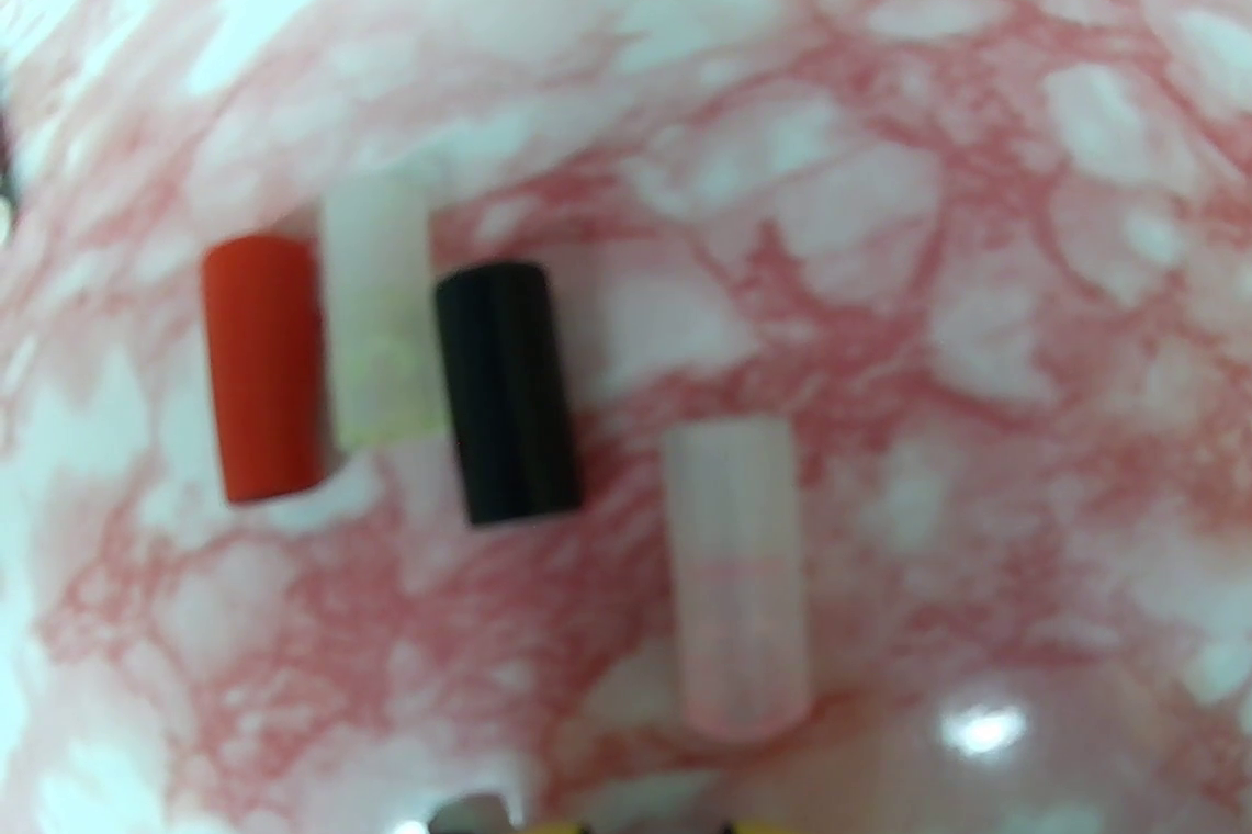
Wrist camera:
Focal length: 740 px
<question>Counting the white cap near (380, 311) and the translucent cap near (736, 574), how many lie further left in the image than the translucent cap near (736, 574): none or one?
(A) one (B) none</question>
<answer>(A)</answer>
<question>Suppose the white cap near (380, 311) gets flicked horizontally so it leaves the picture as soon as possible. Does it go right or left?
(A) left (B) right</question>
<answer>(A)</answer>
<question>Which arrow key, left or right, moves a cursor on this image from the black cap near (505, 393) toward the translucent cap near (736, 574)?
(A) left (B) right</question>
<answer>(B)</answer>
